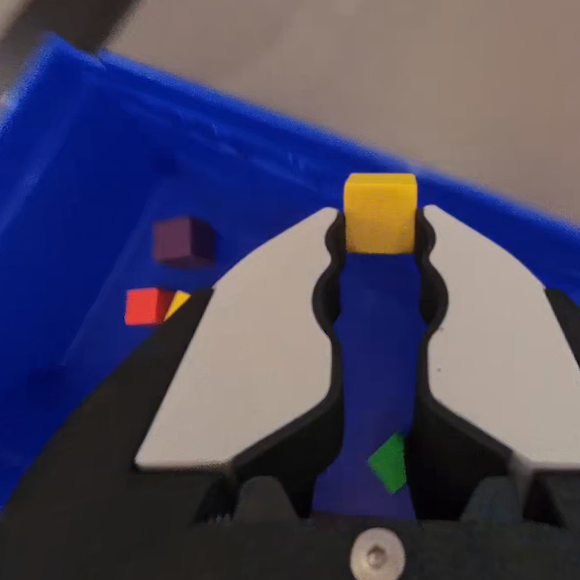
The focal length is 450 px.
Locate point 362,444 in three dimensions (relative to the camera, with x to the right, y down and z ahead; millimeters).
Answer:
(43, 83, 252)

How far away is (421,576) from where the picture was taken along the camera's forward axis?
4.9 centimetres

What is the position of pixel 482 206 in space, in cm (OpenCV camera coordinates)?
(7.2, -3.1, 15.3)

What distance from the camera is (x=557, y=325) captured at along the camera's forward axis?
0.077 metres

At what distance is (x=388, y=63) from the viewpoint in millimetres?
283

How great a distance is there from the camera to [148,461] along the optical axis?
0.071m

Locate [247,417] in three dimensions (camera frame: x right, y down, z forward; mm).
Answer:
(-5, 19, 73)

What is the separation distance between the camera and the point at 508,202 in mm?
145

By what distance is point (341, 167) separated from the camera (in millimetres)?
193

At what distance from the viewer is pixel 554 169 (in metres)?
0.230

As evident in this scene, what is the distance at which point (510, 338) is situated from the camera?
0.076m

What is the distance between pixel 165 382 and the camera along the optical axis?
3.21 inches
